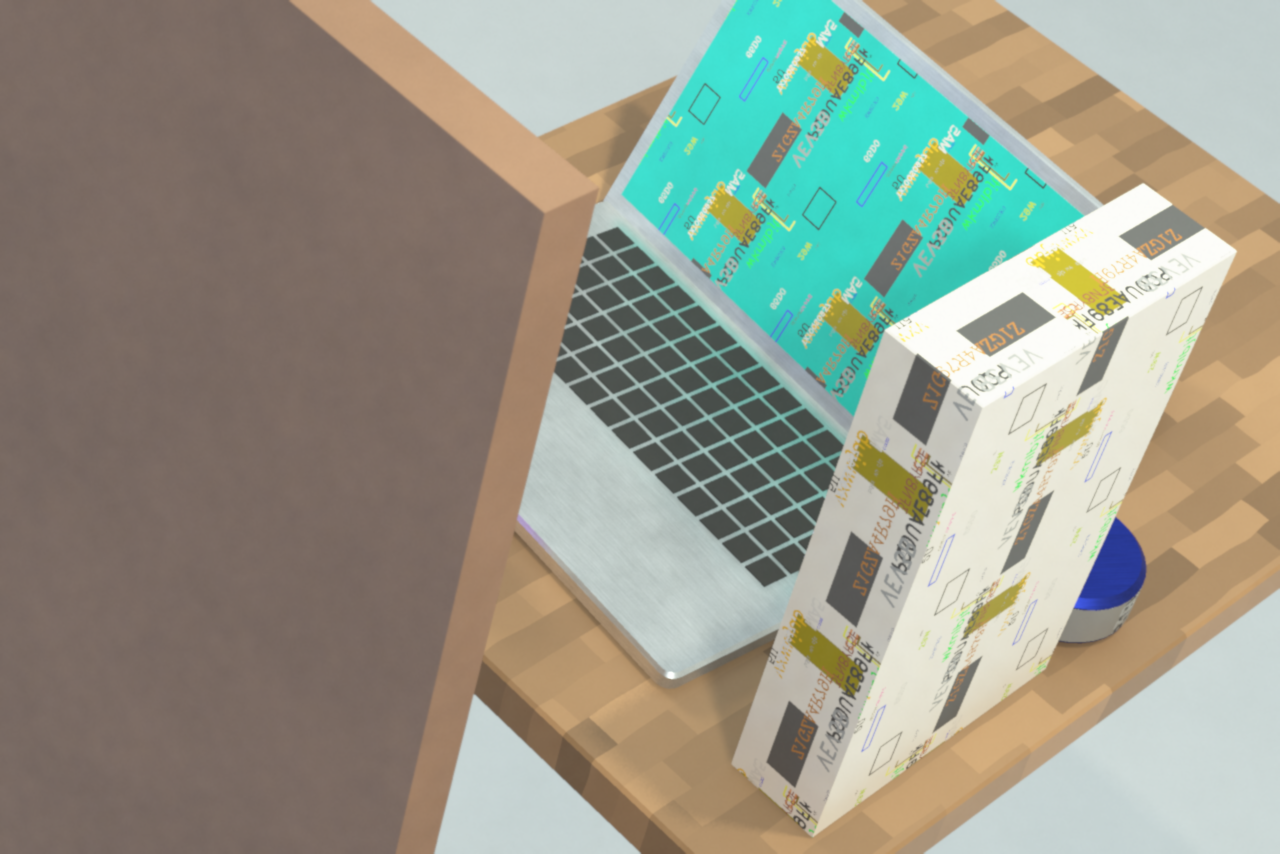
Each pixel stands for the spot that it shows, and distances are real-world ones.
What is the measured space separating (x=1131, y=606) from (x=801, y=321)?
24.5cm

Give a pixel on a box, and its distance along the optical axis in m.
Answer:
(975, 499), 1.217 m

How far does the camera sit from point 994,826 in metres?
2.348

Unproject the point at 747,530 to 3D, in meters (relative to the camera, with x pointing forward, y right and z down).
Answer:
(1.477, 0.057, 0.055)

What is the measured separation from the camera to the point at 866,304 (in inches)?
60.62

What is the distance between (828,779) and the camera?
1323 millimetres

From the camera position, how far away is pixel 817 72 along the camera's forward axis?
1.558 meters

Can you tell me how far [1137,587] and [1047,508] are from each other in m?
0.198

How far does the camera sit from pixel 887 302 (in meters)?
1.531

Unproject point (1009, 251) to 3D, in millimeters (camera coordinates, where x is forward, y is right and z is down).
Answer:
(1483, 197, -93)

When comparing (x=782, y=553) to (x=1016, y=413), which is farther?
(x=782, y=553)

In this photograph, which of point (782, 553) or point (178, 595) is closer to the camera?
point (178, 595)

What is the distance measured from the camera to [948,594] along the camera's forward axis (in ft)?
4.171

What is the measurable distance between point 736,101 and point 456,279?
857 millimetres

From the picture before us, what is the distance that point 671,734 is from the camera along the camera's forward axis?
4.528 ft

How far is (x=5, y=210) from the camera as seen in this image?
0.919m

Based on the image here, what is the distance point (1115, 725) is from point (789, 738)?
3.894 ft
